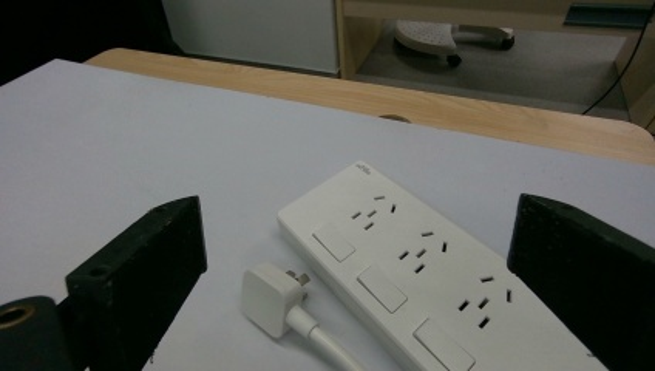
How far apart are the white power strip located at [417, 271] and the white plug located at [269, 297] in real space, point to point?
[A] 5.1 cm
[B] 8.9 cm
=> B
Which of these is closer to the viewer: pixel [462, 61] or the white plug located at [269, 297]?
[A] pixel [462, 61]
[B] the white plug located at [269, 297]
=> B
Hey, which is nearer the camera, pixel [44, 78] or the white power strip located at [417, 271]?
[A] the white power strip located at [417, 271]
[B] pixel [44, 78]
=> A
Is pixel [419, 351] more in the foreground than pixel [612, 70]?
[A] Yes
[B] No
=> A
